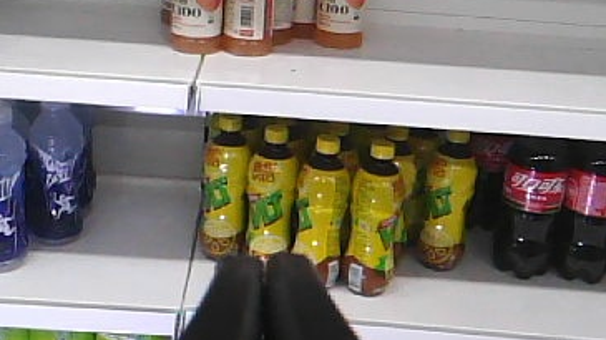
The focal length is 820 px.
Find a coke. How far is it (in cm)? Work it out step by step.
Position in the image: (535, 176)
Opposite edges: (506, 203), (556, 212)
Size in the image = √((556 − 506)² + (212 − 203)²) = 51 px
Actual size ≈ 6.2 cm
Depth = focal length × actual size ÷ size in the image = 820 × 6.2 ÷ 51 = 99.7 cm
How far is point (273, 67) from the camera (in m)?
0.934
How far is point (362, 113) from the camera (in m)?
0.877
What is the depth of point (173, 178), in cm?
128.1
